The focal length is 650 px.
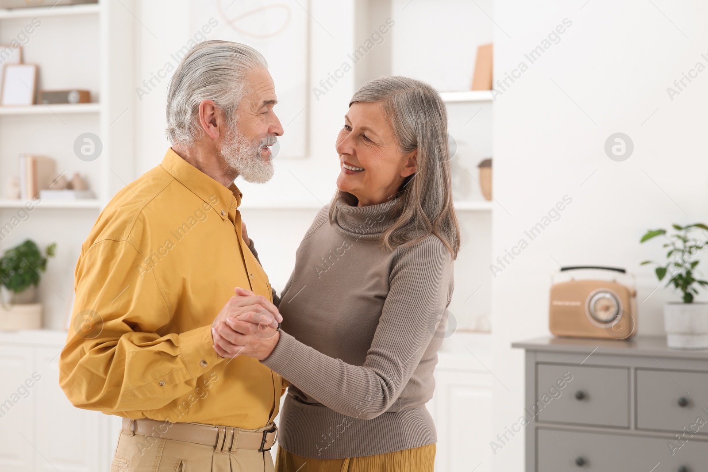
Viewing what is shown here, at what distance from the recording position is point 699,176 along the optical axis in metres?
2.66

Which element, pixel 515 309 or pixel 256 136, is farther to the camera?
pixel 515 309

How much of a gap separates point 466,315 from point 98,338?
229 centimetres

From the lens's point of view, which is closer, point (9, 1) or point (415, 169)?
point (415, 169)

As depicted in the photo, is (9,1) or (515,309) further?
(9,1)

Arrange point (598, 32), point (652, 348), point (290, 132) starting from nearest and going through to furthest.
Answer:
point (652, 348) < point (598, 32) < point (290, 132)

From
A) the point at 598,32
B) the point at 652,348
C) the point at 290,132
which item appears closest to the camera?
the point at 652,348

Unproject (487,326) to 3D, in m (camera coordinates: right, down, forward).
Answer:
(0.66, 0.45, 3.21)

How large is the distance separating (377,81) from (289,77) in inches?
74.5

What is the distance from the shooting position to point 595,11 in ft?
9.16

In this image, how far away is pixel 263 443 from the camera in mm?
1441

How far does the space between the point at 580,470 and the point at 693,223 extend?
3.66 ft

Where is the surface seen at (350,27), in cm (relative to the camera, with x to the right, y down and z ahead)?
(-2, -104, 326)

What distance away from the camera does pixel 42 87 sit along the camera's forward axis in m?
3.80

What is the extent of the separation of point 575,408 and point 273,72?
217 cm

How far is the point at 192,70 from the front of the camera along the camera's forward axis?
1.50 meters

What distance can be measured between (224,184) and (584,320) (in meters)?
1.62

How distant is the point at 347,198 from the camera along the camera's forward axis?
1676 mm

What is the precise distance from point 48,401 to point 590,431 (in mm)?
2755

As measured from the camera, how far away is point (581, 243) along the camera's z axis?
2805 mm

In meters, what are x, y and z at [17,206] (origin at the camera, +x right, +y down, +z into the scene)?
(-1.91, -0.17, 3.70)

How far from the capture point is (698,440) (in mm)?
2209

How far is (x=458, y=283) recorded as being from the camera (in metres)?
3.32
